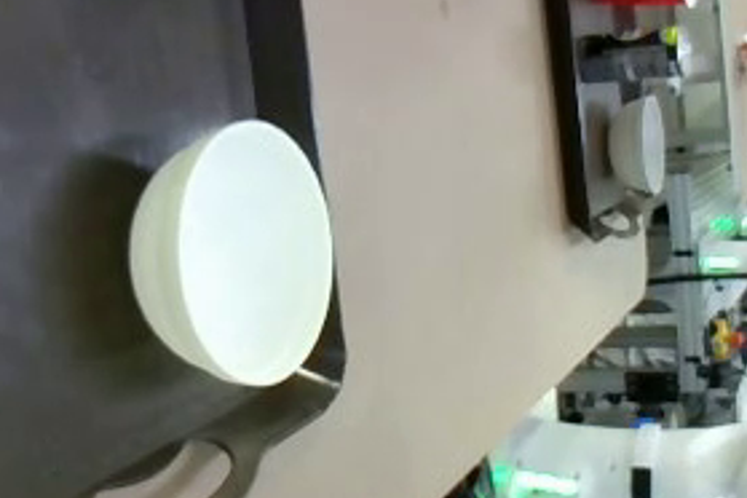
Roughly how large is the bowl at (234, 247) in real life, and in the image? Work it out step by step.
Actual size ≈ 10.7 cm
Opposite edges: (231, 124), (231, 384)
Size in pixels = 384 - 124 = 260 px
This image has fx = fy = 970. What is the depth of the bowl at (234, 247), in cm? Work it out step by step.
Distance = focal length · actual size / size in pixels = 970 · 10.7 / 260 = 39.9 cm
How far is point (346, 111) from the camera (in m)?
0.60
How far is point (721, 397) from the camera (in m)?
3.23
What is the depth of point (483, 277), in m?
0.77
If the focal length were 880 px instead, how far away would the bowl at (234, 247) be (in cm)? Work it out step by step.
Distance = focal length · actual size / size in pixels = 880 · 10.7 / 260 = 36.2 cm
